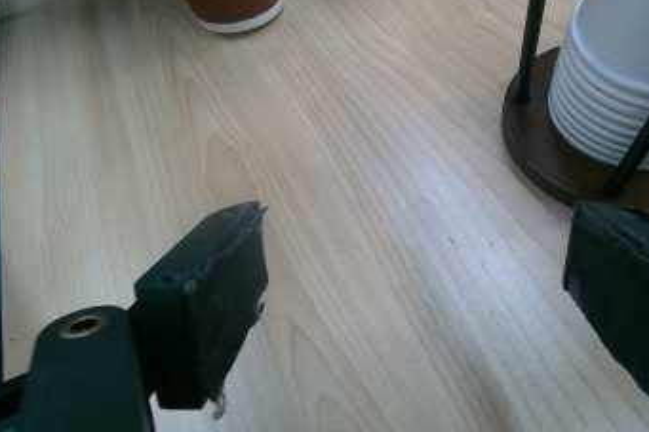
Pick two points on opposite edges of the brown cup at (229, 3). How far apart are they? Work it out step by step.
Actual size ≈ 6.0 cm
Edges: (187, 3), (280, 3)
Apparent size = 280 − 187 = 93 px
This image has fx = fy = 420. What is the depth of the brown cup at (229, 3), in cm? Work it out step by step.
Distance = focal length × actual size / apparent size = 420 × 6.0 / 93 = 27.1 cm
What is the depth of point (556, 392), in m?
0.154
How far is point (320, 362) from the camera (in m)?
0.171
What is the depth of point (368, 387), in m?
0.164
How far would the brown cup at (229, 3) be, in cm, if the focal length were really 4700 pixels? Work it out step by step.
Distance = focal length × actual size / apparent size = 4700 × 6.0 / 93 = 303.2 cm
